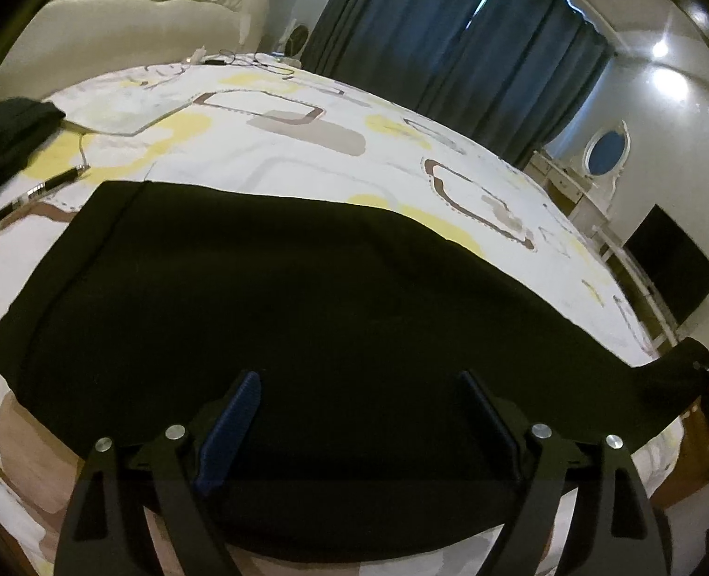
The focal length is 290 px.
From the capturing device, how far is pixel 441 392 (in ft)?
0.473

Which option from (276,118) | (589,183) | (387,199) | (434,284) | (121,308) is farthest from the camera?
(589,183)

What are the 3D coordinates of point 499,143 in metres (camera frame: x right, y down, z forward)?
(1.655, -1.679, 2.674)

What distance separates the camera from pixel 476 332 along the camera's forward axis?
0.197 metres

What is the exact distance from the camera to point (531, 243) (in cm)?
49.4

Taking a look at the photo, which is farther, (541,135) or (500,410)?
(541,135)

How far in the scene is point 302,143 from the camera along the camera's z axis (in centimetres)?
37.2

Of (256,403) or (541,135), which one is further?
(541,135)

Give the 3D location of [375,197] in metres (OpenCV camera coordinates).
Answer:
(0.025, -0.109, 0.329)

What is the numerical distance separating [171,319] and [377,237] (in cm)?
14.8

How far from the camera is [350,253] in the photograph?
0.193m

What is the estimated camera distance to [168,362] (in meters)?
0.106

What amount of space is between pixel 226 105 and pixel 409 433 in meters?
0.562

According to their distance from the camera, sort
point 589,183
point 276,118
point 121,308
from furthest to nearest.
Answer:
1. point 589,183
2. point 276,118
3. point 121,308

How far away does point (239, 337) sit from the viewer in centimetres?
12.6

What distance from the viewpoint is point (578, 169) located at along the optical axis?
2.213 metres

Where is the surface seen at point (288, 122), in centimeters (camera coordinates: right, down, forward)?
(-11.6, -28.7, 42.6)

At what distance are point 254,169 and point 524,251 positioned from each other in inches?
17.40

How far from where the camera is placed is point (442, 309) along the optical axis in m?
0.198

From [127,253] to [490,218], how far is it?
0.518 meters

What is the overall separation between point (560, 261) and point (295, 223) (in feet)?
2.014

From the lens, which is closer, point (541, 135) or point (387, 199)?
point (387, 199)

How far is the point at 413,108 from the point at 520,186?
2.101 metres
